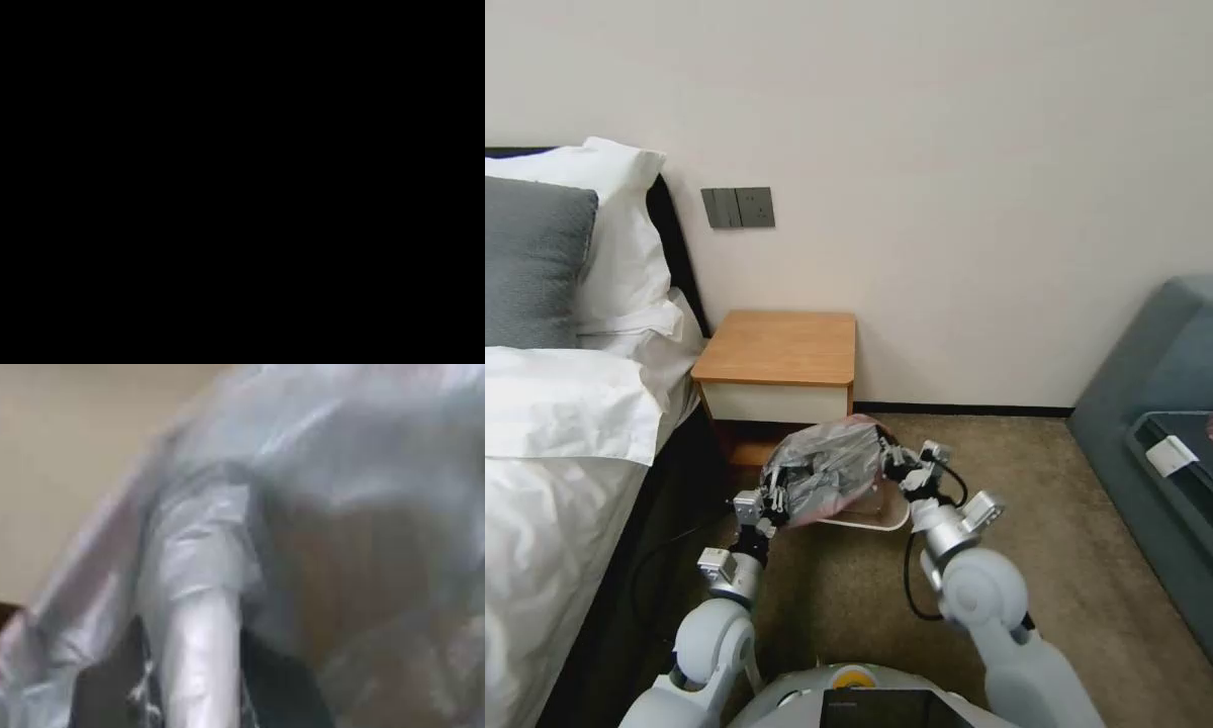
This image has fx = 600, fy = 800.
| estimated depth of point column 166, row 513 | 13.4 cm |
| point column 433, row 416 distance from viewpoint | 15.2 cm |
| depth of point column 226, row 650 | 12.0 cm |
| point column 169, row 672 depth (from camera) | 11.8 cm |
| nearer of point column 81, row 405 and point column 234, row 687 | Point column 234, row 687 |
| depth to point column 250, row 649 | 12.9 cm |
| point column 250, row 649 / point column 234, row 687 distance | 1.2 cm |
